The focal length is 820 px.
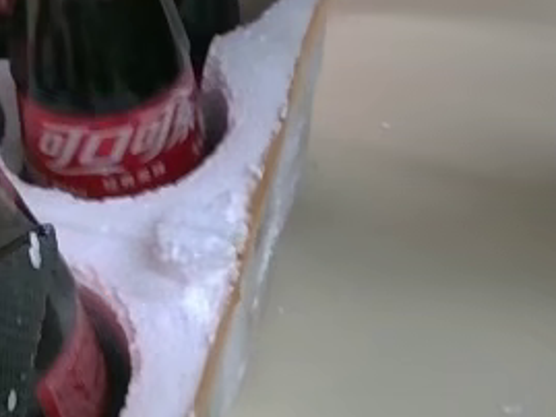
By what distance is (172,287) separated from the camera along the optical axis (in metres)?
0.180

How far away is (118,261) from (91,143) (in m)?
0.035

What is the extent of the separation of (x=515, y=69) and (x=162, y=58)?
24.5cm

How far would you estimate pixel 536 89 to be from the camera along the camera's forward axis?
38.6 centimetres

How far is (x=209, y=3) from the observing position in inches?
10.15

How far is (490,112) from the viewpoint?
372 millimetres

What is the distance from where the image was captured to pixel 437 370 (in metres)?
0.281

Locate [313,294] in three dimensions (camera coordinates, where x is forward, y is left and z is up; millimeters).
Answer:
(299, -13, -31)

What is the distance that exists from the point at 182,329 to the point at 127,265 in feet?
0.079

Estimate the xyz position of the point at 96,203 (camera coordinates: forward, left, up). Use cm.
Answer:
(20.5, 4.6, 0.1)

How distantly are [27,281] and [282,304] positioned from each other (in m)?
0.204

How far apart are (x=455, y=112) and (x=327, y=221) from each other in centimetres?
9.2

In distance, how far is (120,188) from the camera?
0.703ft

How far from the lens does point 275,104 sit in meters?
0.222

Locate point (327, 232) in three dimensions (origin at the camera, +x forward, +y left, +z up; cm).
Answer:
(31.8, -1.9, -0.9)

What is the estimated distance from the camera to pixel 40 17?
18.8 cm

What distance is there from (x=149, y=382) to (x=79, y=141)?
72 mm

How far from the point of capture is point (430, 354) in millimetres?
285
